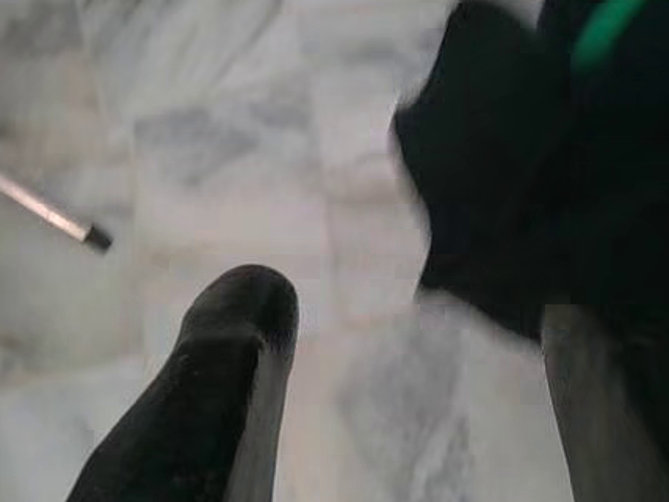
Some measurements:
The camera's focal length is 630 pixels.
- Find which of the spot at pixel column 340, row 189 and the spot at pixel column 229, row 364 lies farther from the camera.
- The spot at pixel column 340, row 189.
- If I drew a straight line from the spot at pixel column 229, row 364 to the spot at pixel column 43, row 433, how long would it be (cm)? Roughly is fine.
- Approx. 84 centimeters.
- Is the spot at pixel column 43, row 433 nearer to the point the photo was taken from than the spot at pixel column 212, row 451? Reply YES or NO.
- NO.
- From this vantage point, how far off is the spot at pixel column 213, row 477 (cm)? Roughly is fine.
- Approx. 6 centimeters.
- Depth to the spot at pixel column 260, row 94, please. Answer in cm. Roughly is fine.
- Approx. 84 centimeters.
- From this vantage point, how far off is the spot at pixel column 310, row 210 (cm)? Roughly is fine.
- Approx. 77 centimeters.
